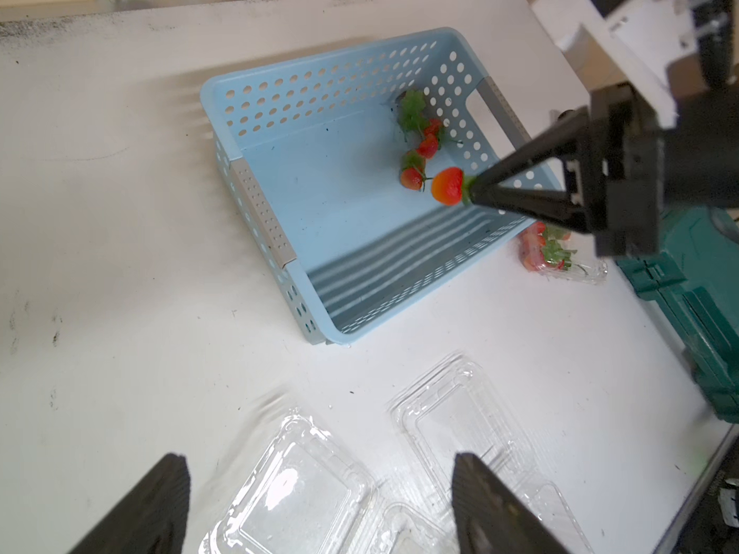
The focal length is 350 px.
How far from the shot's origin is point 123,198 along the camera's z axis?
0.896ft

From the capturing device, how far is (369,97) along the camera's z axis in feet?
1.306

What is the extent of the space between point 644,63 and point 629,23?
0.065 feet

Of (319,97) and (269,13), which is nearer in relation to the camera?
(319,97)

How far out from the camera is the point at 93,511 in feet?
0.696

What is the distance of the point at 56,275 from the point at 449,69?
42.5 cm

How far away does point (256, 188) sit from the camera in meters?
0.238

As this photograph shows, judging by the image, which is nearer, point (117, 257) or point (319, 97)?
point (117, 257)

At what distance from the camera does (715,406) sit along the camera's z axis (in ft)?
1.656

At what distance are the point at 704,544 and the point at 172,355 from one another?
0.563m

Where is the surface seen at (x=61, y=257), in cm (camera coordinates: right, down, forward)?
(-23.8, -1.4, 24.2)

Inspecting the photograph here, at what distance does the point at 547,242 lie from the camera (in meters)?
0.433

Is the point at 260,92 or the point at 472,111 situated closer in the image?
the point at 260,92

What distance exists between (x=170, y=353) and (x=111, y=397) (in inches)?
1.85

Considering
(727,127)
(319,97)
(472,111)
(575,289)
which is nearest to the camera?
(727,127)

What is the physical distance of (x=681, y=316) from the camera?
19.10 inches

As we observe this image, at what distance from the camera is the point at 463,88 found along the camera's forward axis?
40.4 centimetres

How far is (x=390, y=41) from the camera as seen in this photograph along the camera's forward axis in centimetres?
34.5

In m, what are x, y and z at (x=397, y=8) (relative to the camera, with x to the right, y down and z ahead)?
(0.037, -0.355, 0.501)

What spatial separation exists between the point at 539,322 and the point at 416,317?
0.158 m

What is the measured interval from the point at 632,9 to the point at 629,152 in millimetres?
65

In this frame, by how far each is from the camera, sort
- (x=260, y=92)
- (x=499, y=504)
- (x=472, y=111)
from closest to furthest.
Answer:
1. (x=499, y=504)
2. (x=260, y=92)
3. (x=472, y=111)

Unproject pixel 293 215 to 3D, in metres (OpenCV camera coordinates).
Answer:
(-0.076, -0.056, 0.335)
